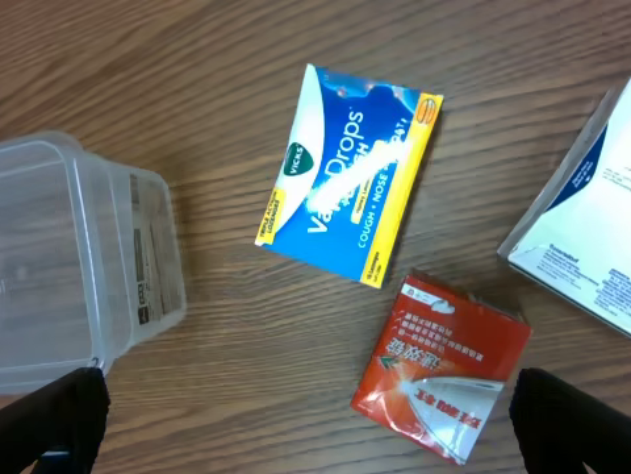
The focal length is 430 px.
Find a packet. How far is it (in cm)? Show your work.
Position in the image: (452, 342)
Opposite edges: (404, 434), (472, 296)
Size in the image = sqrt((472 - 404)^2 + (434 - 296)^2) = 154 px
Actual size: about 8.7 cm
Distance = focal length * actual size / size in the image = 430 * 8.7 / 154 = 24.3 cm
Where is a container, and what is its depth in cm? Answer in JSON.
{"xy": [37, 285], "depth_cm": 34.8}
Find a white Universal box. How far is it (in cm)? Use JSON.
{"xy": [618, 237], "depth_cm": 20.3}
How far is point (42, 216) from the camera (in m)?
0.34
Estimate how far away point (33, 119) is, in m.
0.34
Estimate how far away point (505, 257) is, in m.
0.23
